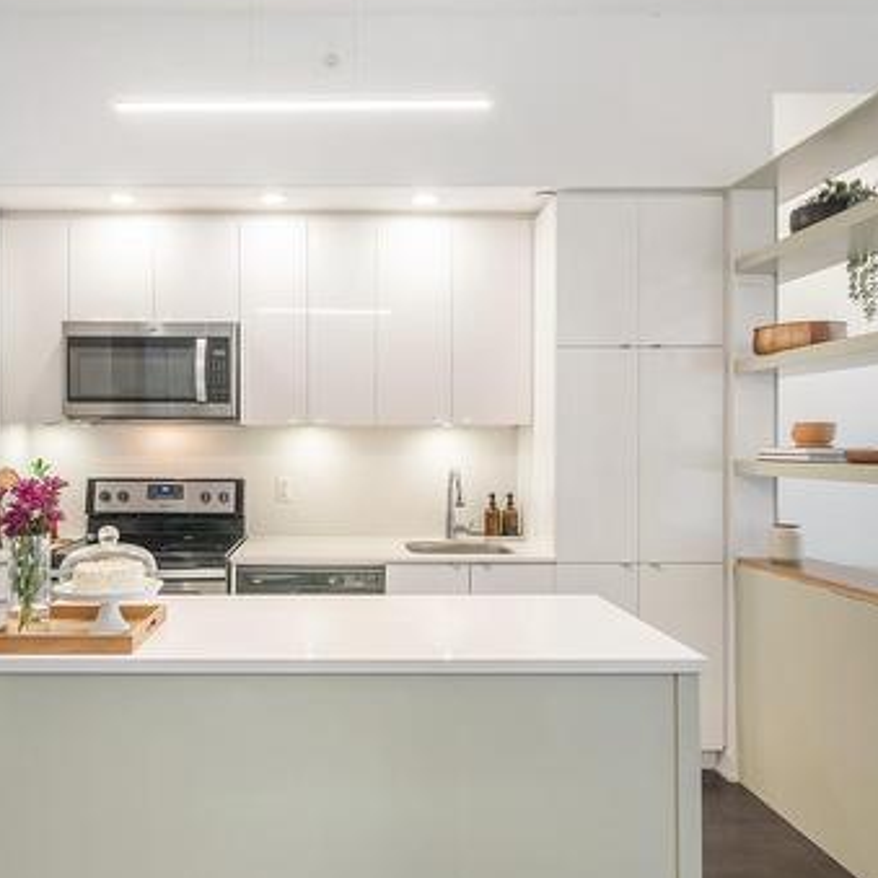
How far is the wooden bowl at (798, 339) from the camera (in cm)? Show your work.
Edge pixels: (751, 342), (845, 325)
Physical span ≈ 35.5 cm
Span in pixels = √((845 − 751)² + (342 − 325)²) = 96 px
Focal length ≈ 850 px
Distance = focal length × physical span / span in pixels = 850 × 35.5 / 96 = 314.3 cm
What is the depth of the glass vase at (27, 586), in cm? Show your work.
Edge pixels: (29, 535), (29, 626)
Physical span ≈ 21.9 cm
Span in pixels = 626 − 535 = 91 px
Distance = focal length × physical span / span in pixels = 850 × 21.9 / 91 = 204.6 cm
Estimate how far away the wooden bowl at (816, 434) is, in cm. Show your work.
Edge pixels: (790, 434), (836, 434)
Physical span ≈ 16.8 cm
Span in pixels = 836 − 790 = 46 px
Distance = focal length × physical span / span in pixels = 850 × 16.8 / 46 = 310.4 cm
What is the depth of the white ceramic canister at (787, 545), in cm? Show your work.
Edge pixels: (785, 521), (785, 563)
Physical span ≈ 16.4 cm
Span in pixels = 563 − 521 = 42 px
Distance = focal length × physical span / span in pixels = 850 × 16.4 / 42 = 331.9 cm
